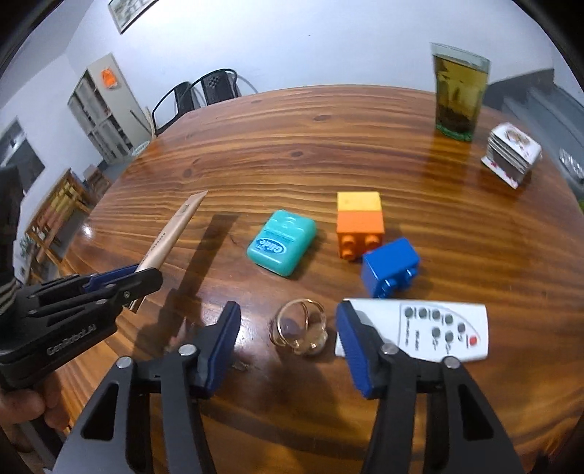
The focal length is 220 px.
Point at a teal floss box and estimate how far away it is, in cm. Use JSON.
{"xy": [280, 242], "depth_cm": 16.6}
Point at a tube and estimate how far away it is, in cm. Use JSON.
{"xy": [172, 233], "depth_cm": 17.5}
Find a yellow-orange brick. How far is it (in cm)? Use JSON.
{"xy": [358, 226], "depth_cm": 14.0}
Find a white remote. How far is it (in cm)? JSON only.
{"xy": [437, 332], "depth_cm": 10.5}
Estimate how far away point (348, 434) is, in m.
0.10
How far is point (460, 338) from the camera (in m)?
0.10
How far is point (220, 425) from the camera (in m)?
0.11
